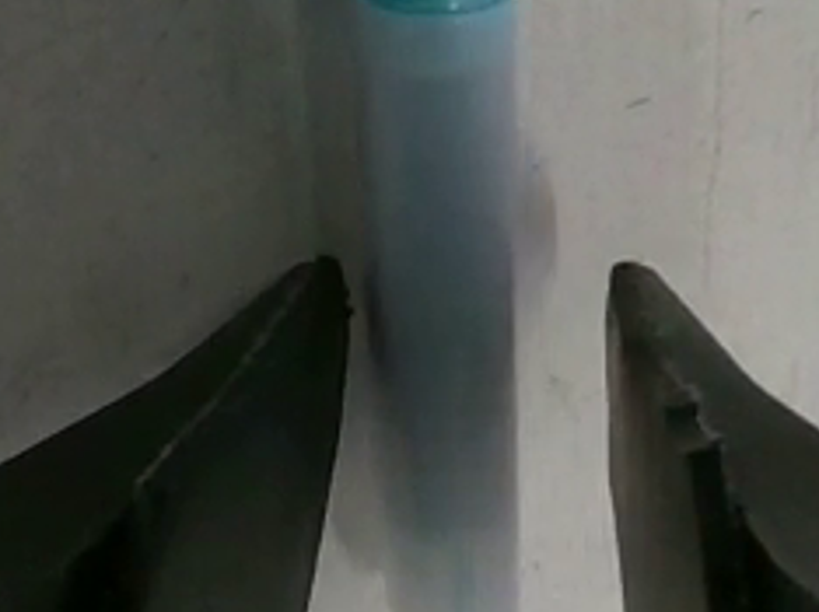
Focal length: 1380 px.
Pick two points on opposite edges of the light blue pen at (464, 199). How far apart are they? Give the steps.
Physical size ≈ 1.7 cm
Endpoints: (370, 203), (517, 198)
Apparent size = √((517 - 370)² + (203 - 198)²) = 147 px
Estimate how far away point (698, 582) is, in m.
0.07
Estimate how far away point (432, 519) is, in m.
0.16
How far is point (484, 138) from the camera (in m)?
0.14
